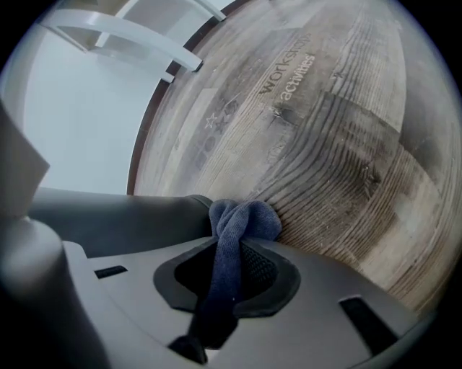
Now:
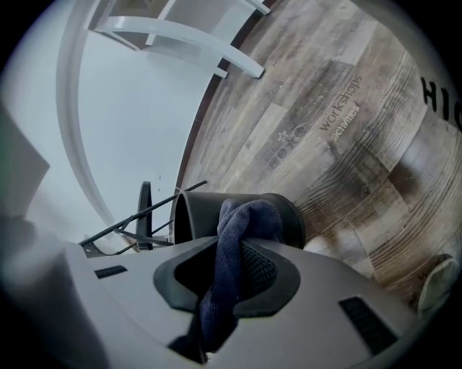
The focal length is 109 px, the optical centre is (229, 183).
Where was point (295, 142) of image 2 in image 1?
[225, 122]
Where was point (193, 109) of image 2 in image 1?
[137, 117]
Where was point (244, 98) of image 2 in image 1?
[181, 95]
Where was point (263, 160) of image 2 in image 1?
[189, 160]
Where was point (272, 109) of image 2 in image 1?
[203, 94]
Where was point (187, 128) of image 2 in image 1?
[131, 140]
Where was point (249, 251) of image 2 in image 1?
on the gripper
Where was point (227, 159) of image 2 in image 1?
[160, 169]
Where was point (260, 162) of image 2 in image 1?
[186, 164]
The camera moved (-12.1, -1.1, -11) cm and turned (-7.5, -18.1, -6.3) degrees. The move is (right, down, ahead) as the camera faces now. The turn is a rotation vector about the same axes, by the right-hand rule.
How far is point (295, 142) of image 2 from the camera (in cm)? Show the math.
Same point in image 1: (225, 122)
Lens distortion: too large to triangulate
Estimated depth ≈ 26.0 cm
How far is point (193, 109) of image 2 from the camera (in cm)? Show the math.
Same point in image 1: (137, 117)
Lens distortion: too large to triangulate
Estimated depth ≈ 89.6 cm
